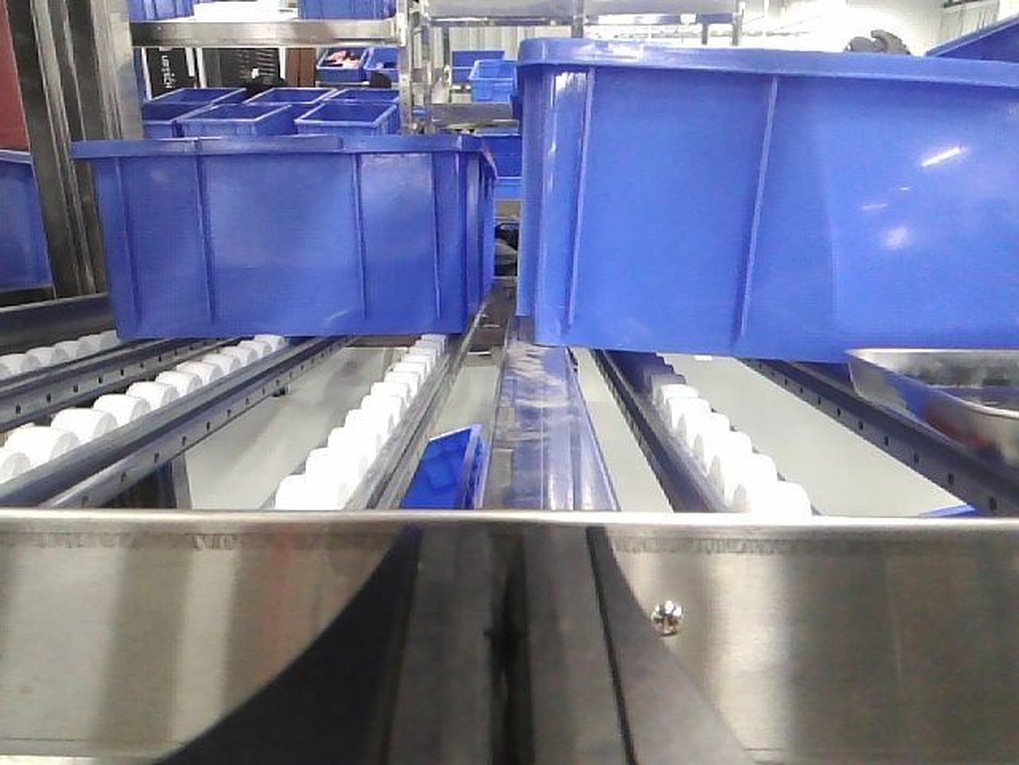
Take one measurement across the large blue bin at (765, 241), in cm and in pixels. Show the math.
Physical span ≈ 17.3 cm
Edge pixels: (759, 357), (775, 50)
Apparent span = √((775 - 759)² + (357 - 50)²) = 307 px
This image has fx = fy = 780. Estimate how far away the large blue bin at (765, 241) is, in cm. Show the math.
Distance from the camera = focal length · physical span / apparent span = 780 · 17.3 / 307 = 44.0 cm
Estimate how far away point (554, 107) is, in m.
0.437
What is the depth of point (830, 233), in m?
0.454
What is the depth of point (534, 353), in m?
0.474
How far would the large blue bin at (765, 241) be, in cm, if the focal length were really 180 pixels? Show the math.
Distance from the camera = focal length · physical span / apparent span = 180 · 17.3 / 307 = 10.1 cm
